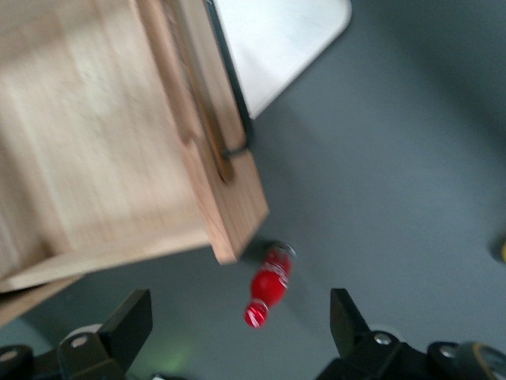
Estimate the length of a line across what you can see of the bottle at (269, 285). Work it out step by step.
Actual span ≈ 4.8 cm
Edges: (254, 278), (284, 292)
Span in the image = sqrt((284 - 254)^2 + (292 - 278)^2) = 33 px
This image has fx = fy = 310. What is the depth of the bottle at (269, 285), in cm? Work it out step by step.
Distance from the camera = focal length * actual span / span in the image = 310 * 4.8 / 33 = 45.1 cm
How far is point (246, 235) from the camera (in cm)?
26.6
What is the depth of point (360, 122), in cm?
47.6
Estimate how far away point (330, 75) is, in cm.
47.1
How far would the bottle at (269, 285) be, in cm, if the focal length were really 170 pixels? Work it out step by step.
Distance from the camera = focal length * actual span / span in the image = 170 * 4.8 / 33 = 24.7 cm
